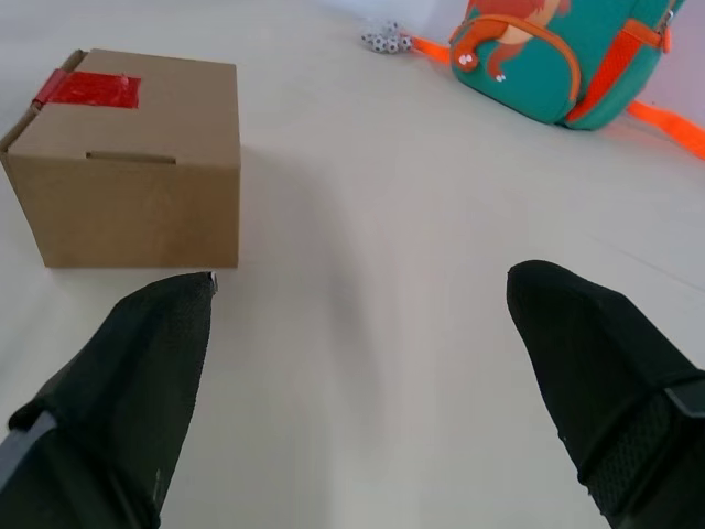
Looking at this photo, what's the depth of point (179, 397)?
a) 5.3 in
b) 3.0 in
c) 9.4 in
b) 3.0 in
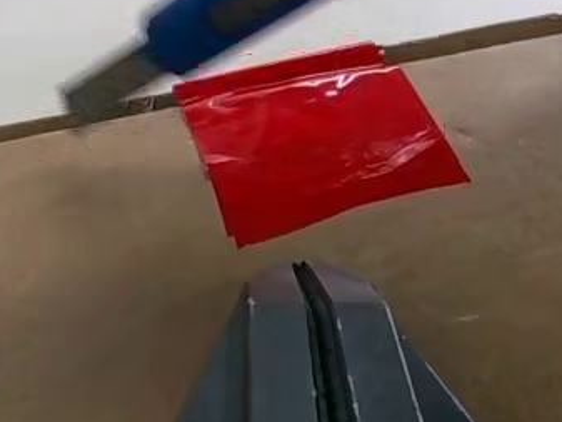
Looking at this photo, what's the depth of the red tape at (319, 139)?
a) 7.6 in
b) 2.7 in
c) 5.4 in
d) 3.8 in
c) 5.4 in
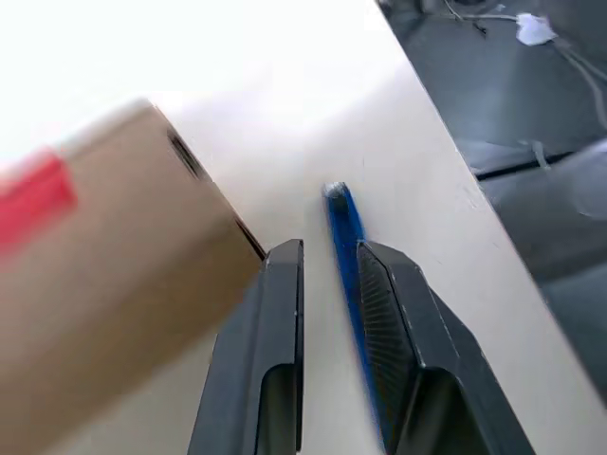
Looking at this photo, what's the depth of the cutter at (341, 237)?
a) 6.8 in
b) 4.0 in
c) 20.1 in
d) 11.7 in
a) 6.8 in
